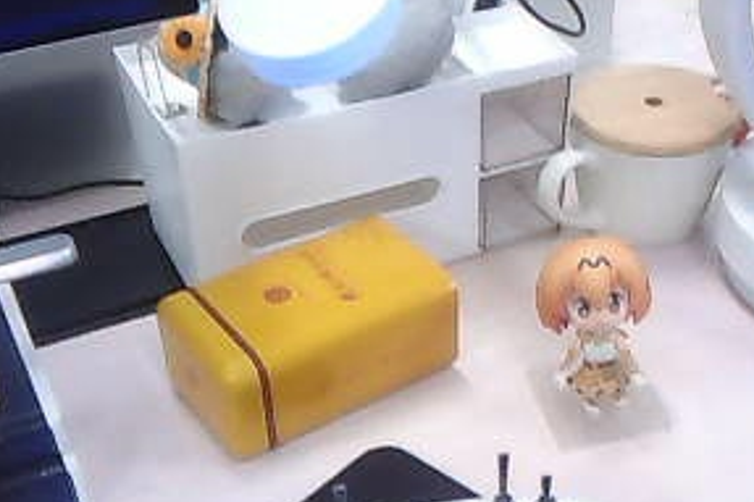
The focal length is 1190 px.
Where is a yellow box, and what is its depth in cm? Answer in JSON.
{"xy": [313, 329], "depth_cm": 58.5}
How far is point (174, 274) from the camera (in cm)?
72.0
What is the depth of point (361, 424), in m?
0.619
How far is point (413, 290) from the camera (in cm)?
61.0
